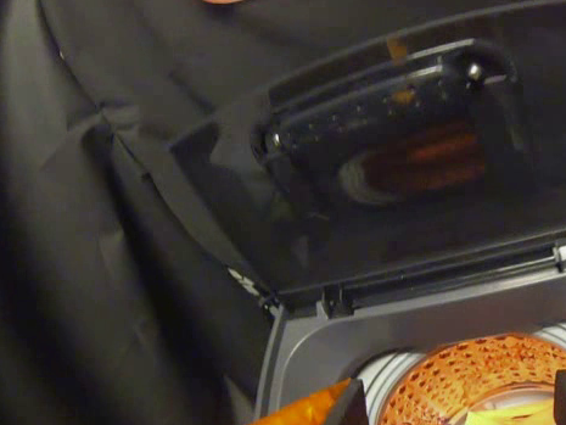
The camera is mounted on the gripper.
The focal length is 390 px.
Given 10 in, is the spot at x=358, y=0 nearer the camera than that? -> no
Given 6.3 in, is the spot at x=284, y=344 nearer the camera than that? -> no
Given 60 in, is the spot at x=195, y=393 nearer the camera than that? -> yes
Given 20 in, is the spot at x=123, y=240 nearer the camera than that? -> no
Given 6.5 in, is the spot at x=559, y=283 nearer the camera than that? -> no
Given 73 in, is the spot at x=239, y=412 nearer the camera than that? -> yes
